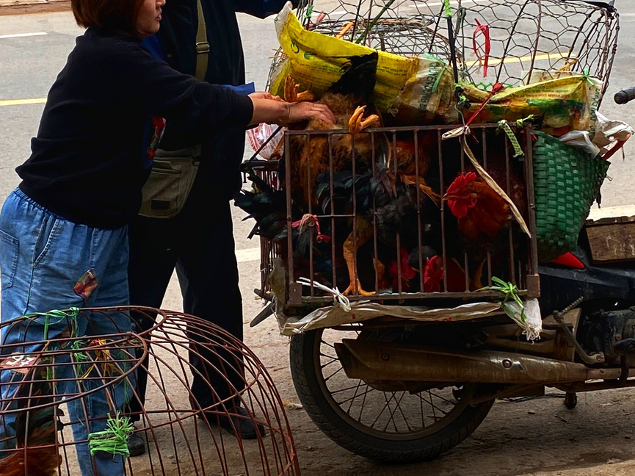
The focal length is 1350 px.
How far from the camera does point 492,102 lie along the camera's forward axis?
3.51 m

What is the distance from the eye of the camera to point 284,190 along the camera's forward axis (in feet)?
11.9

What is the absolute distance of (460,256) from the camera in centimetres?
365

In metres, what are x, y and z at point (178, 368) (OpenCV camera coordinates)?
(-0.52, 0.48, 4.97)

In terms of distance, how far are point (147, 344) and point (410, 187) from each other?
0.91 metres

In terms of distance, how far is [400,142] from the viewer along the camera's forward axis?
3560 mm

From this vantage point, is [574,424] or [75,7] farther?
[574,424]

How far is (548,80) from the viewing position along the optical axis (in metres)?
3.59

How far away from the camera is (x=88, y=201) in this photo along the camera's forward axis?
11.6 ft

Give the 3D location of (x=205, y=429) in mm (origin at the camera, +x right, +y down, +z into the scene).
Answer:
(-379, 644, 4509)

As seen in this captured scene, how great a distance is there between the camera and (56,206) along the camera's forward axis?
355cm

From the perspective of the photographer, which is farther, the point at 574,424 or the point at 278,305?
the point at 574,424

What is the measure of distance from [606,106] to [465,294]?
15.3 feet

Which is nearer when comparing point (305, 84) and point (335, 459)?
point (305, 84)

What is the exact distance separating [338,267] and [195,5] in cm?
90

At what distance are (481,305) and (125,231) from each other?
3.24 ft

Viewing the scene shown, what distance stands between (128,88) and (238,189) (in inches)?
25.7

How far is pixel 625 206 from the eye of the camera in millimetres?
6331

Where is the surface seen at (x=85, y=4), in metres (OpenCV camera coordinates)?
(-0.59, -0.59, 3.38)

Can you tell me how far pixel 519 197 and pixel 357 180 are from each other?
1.40 ft

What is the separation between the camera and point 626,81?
339 inches
